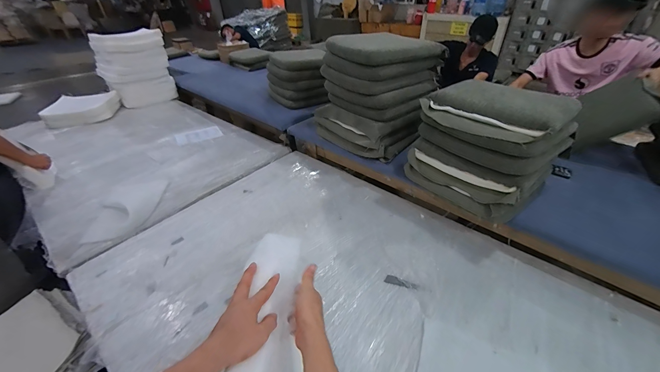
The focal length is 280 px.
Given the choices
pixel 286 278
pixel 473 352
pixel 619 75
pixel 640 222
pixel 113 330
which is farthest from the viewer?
pixel 619 75

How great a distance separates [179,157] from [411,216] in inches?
57.27

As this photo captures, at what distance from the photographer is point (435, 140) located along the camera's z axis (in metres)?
1.076

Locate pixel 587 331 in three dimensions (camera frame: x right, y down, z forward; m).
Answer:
(0.760, 0.429, 0.821)

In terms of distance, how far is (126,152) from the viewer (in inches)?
74.15

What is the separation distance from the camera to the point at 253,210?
1.295m

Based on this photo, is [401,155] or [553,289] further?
[401,155]

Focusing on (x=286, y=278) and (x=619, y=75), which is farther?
(x=619, y=75)

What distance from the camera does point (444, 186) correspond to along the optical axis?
1096mm

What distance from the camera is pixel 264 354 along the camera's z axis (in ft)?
1.434

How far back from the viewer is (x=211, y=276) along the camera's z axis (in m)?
1.023

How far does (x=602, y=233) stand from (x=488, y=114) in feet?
2.031

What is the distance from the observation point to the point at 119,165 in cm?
169.7

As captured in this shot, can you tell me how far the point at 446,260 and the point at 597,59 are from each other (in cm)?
160.9

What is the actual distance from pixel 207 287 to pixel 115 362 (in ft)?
0.991

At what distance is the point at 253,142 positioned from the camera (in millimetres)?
1877

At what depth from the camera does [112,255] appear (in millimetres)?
1120

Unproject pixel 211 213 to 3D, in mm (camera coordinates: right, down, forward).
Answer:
(-549, 129, 1288)

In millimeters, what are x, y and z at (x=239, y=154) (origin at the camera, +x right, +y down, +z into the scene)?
(-557, -191, 1706)

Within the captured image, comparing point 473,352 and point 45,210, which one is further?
point 45,210

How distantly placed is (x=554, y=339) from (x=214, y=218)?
130.3 centimetres

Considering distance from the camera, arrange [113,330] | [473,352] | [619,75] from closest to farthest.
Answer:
[473,352], [113,330], [619,75]

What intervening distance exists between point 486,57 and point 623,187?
1.338 m
